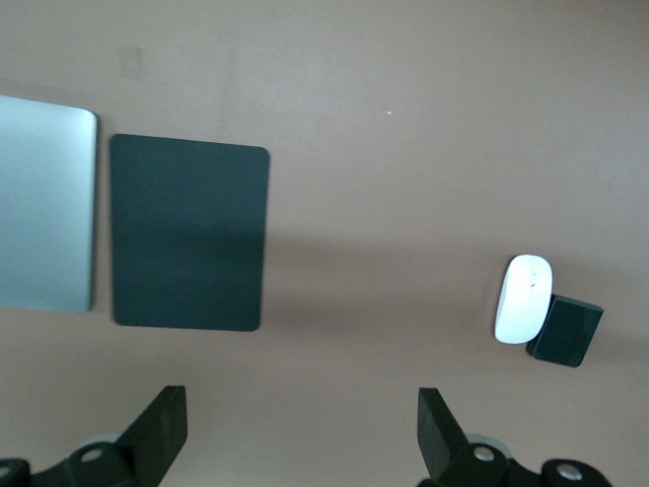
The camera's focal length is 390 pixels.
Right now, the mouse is 385 mm from the gripper tips.
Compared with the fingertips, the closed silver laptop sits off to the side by 275 mm to the left.
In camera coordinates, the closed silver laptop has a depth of 394 mm.
